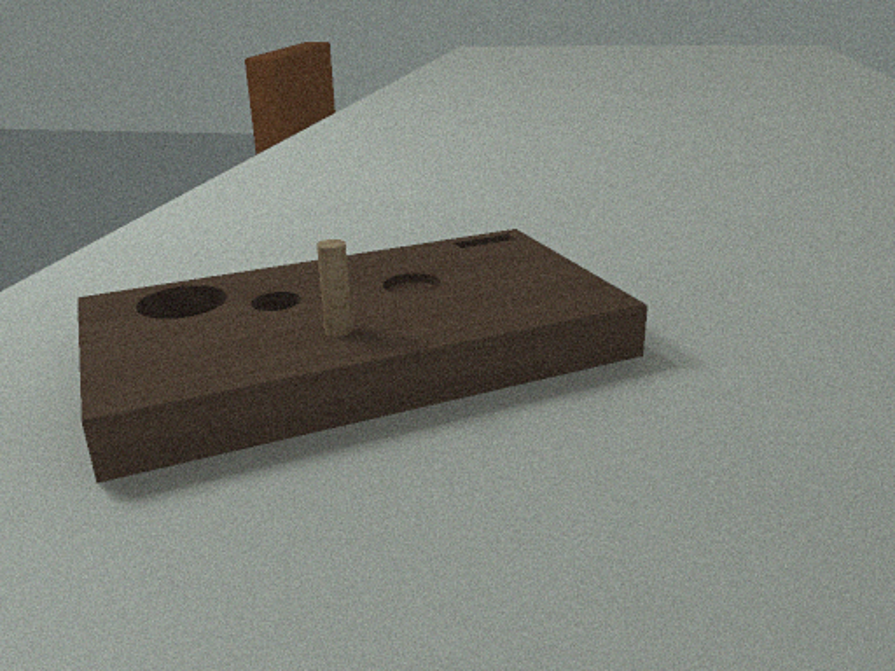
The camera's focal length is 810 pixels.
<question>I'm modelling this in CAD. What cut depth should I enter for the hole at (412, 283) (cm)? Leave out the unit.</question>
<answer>0.3</answer>
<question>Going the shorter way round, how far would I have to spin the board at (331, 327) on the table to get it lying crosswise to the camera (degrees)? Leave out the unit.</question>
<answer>23</answer>
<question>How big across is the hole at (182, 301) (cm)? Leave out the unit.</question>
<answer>2.9</answer>
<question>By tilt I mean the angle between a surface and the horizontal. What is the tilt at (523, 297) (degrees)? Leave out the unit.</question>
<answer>0</answer>
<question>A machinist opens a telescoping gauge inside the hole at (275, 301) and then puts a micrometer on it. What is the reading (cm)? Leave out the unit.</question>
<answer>1.7</answer>
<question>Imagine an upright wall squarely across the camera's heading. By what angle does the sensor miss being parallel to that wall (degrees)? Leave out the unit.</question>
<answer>25</answer>
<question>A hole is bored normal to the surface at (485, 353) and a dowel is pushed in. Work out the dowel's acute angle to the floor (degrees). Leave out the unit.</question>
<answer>0</answer>
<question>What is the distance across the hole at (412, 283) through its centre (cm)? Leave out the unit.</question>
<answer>2.0</answer>
